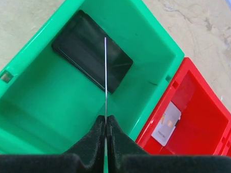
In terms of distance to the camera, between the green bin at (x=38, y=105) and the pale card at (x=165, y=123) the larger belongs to the pale card.
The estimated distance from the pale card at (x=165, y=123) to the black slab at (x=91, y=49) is 151 millimeters.
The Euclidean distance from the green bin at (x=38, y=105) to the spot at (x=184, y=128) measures 209 millimeters.
